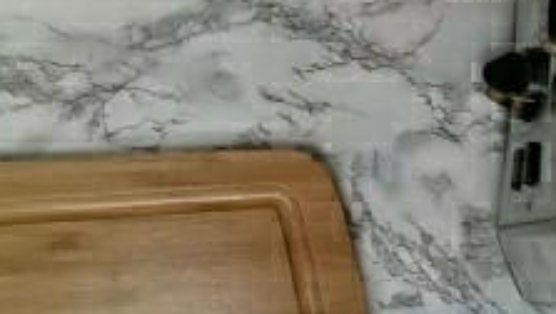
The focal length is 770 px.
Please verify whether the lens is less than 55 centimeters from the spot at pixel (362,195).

yes

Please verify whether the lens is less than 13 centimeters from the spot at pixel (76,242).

no

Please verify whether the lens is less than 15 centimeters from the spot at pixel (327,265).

no

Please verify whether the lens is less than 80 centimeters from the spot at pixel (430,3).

yes

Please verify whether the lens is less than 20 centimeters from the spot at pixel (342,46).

no

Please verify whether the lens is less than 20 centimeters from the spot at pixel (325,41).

no

